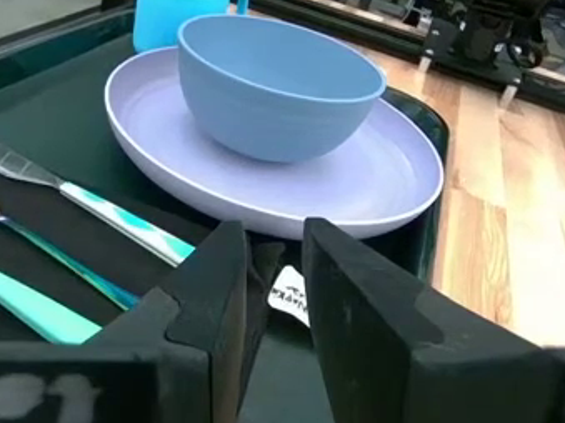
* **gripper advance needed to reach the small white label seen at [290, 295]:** 15 cm
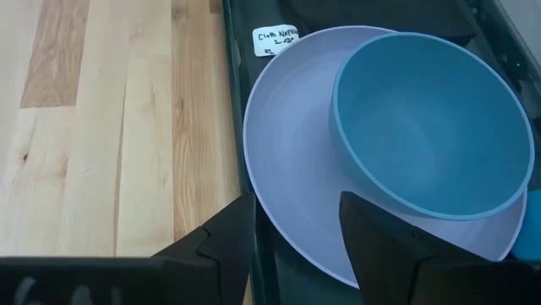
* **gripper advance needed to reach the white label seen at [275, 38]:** 24 cm
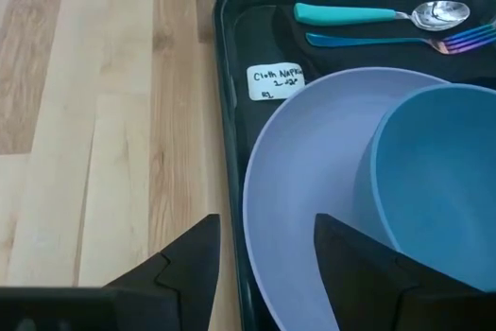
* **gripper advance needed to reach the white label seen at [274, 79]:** 19 cm
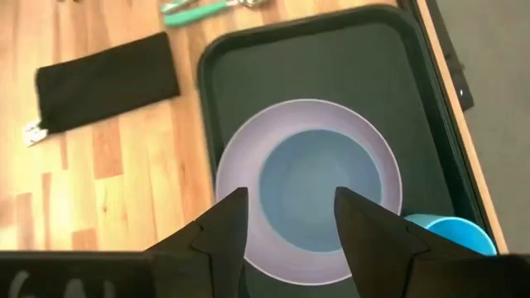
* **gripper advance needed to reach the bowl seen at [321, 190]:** 24 cm
